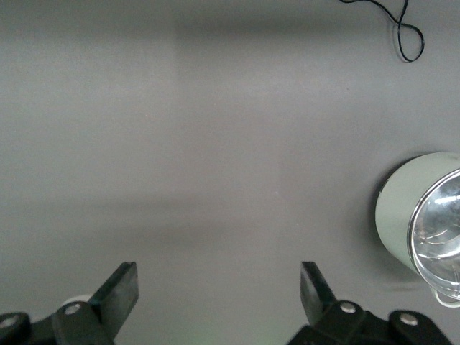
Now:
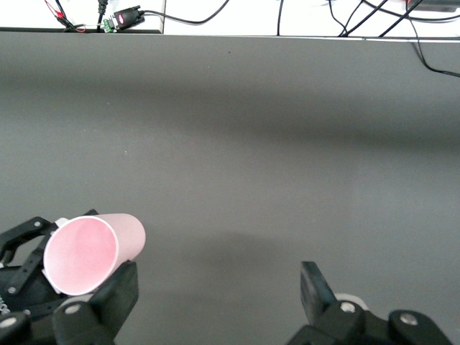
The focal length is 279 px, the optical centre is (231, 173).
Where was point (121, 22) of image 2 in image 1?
out of view
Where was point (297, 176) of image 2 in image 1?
[126, 75]
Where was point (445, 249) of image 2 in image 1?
[261, 126]
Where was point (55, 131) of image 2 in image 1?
out of view
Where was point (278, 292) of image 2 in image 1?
[127, 184]
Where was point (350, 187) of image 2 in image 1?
[174, 80]
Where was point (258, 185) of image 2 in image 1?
[91, 89]
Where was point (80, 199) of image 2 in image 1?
out of view
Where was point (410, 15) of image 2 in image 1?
out of view
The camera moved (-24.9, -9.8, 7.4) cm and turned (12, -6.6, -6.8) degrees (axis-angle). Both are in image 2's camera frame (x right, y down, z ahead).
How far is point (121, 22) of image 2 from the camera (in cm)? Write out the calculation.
In image 1: out of view, so can't triangulate
Depth ≈ 56.0 cm
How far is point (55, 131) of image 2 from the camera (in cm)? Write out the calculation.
In image 1: out of view, so can't triangulate
Depth ≈ 58.7 cm
